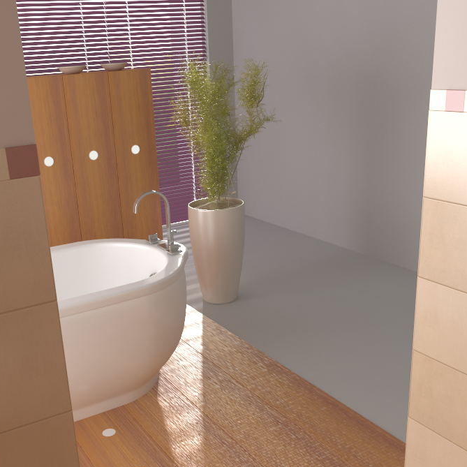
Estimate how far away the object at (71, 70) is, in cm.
368.1
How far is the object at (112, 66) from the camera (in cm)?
379.9
